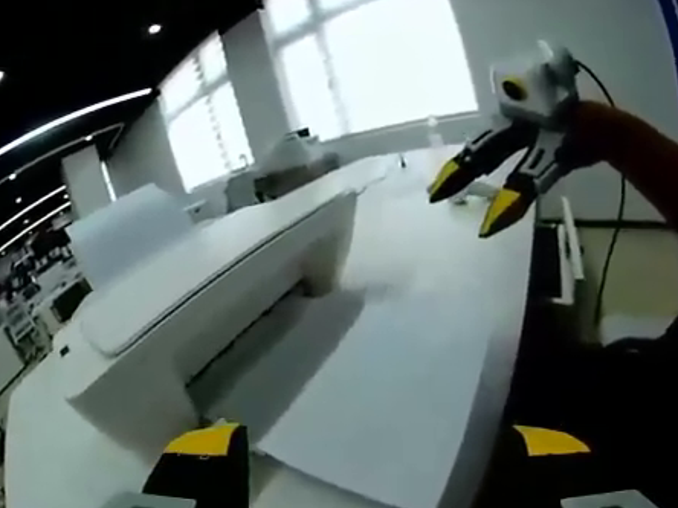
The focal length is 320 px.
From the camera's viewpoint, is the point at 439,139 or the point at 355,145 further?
the point at 355,145

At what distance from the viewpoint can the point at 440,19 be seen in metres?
1.88

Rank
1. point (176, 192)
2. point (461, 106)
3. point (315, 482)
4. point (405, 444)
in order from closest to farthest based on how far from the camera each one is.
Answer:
1. point (405, 444)
2. point (315, 482)
3. point (461, 106)
4. point (176, 192)

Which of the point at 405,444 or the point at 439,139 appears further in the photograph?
the point at 439,139

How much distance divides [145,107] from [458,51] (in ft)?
15.00

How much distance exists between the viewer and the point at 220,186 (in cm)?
390.0

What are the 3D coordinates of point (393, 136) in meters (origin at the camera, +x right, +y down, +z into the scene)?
(0.435, -0.992, 2.556)

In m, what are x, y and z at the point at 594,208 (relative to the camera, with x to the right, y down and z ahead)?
(1.929, -0.404, 1.878)

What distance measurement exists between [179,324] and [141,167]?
598.3 centimetres

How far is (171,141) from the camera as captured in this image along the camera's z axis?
13.452 ft

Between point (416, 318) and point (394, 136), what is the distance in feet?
8.22

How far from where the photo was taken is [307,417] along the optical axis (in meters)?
0.24

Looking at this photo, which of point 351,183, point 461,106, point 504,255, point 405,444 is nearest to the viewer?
point 405,444

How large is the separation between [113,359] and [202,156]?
4.31 meters

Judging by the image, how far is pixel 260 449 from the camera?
0.727ft

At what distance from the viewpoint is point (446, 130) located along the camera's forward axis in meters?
2.31

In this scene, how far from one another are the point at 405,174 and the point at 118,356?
116.7 centimetres

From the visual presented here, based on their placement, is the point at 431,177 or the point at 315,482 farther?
the point at 431,177

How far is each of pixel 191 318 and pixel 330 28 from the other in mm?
2932

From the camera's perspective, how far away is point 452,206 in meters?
0.71

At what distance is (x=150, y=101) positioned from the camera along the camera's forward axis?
3.96 m

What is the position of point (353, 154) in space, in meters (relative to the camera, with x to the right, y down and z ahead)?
(0.119, -0.895, 2.814)

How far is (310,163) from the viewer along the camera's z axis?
258.3 cm
